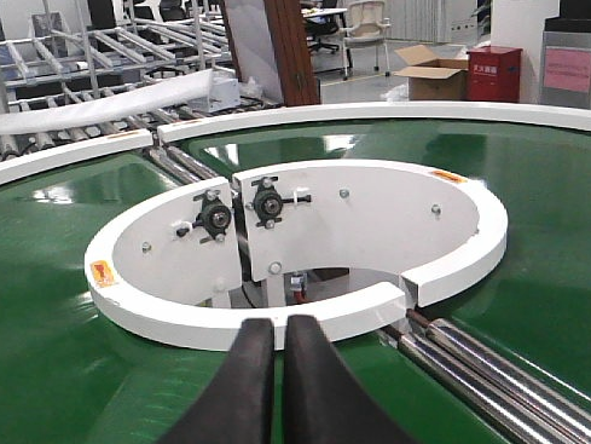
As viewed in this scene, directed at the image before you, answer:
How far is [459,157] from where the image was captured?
127.9 centimetres

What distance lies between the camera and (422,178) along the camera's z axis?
1.083 m

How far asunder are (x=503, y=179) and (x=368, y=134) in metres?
0.447

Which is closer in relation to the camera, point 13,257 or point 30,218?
point 13,257

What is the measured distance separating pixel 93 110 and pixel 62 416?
5.134 ft

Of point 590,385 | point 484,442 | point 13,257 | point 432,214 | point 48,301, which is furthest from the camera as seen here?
point 432,214

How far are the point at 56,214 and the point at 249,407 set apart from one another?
1158 mm

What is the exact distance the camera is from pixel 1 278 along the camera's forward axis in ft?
2.996

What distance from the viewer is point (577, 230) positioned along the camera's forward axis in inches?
35.96

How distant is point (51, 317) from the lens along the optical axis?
789 mm

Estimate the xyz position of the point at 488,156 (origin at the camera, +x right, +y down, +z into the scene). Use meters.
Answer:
(0.406, -0.137, 1.271)

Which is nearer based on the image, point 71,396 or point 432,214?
point 71,396

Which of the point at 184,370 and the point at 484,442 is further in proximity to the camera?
the point at 184,370

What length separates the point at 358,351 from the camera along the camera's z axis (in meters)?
0.665

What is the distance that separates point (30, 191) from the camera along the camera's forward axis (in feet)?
4.272

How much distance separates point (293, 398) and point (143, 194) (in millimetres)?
1178

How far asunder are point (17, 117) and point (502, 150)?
5.273 ft

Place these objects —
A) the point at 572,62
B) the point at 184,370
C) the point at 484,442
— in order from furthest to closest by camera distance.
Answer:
1. the point at 572,62
2. the point at 184,370
3. the point at 484,442

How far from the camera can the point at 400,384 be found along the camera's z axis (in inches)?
24.14

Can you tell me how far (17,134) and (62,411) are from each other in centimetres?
158.6

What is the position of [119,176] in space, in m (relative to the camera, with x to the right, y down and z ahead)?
(-0.402, -0.105, 1.356)

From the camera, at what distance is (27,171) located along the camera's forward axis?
1.392m

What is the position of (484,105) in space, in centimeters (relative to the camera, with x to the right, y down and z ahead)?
(48.7, -30.0, 156.2)
